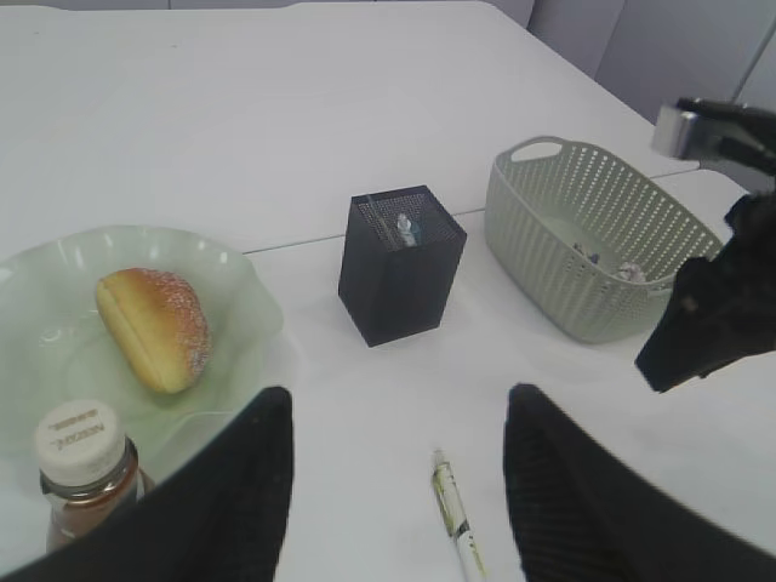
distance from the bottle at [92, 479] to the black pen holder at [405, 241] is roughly 26.4 cm
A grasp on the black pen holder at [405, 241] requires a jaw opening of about 9.4 cm.
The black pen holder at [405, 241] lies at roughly 44.5 cm from the camera.
